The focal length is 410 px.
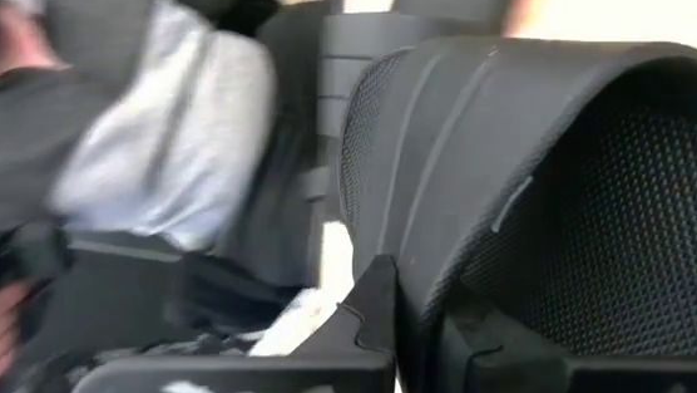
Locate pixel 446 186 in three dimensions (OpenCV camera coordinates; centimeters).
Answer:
(2.1, -0.2, 8.6)

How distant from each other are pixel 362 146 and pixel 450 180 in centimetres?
6.2

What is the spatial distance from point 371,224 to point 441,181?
3.8 cm

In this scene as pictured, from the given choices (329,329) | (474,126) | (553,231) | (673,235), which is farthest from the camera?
(553,231)

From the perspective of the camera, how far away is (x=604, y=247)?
0.433ft

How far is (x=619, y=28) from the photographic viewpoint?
19.7cm

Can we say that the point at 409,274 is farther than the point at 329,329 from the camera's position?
Yes

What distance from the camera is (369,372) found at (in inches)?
1.33

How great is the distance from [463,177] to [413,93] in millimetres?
43

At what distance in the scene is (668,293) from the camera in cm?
11.8

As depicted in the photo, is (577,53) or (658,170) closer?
(577,53)

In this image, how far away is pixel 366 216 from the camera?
5.06 inches

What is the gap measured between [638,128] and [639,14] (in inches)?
4.40

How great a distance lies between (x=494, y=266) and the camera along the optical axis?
5.87 inches

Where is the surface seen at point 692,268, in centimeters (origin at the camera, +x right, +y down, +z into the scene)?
(10.1, 2.1, 11.4)

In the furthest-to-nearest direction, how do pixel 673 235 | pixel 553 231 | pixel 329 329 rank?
pixel 553 231 > pixel 673 235 > pixel 329 329

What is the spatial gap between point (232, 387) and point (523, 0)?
26.0 centimetres

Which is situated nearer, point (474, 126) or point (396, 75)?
point (474, 126)

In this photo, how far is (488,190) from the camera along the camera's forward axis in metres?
0.07

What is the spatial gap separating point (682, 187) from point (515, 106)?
3.08 inches

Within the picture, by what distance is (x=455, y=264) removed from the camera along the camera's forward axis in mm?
76

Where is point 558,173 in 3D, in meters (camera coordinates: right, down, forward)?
(0.074, -0.008, 0.139)

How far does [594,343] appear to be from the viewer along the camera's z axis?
0.425 ft
